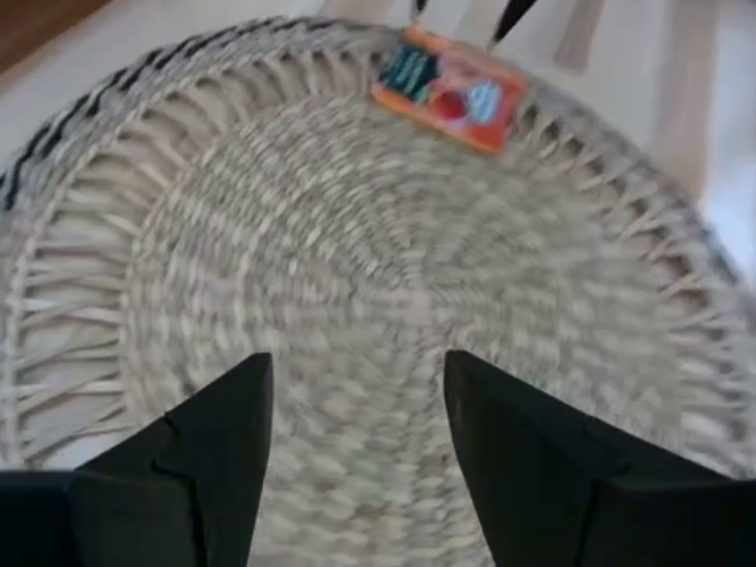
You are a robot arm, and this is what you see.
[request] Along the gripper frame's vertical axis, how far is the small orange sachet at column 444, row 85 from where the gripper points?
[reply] up: 6.5 cm
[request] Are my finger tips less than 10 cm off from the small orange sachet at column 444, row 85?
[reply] no
